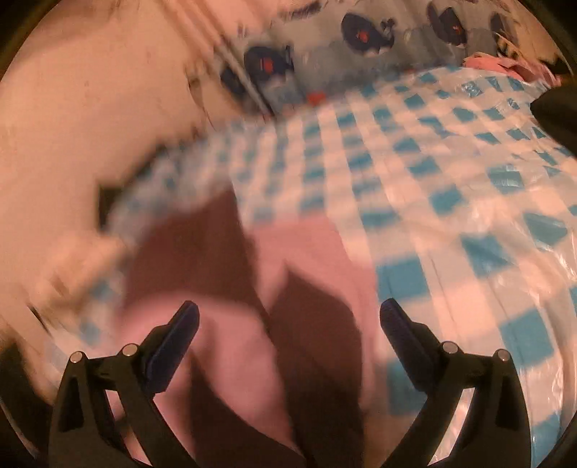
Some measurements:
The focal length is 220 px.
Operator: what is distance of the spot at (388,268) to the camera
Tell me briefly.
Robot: Roughly 23.7 cm.
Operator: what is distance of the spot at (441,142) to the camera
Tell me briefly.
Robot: Roughly 34.2 cm.
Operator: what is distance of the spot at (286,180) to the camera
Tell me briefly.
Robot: Roughly 53.5 cm.
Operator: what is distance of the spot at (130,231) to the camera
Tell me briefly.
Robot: Roughly 57.4 cm.
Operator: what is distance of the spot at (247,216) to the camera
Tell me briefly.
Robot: Roughly 50.0 cm.
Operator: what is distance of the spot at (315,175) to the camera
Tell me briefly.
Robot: Roughly 49.3 cm.
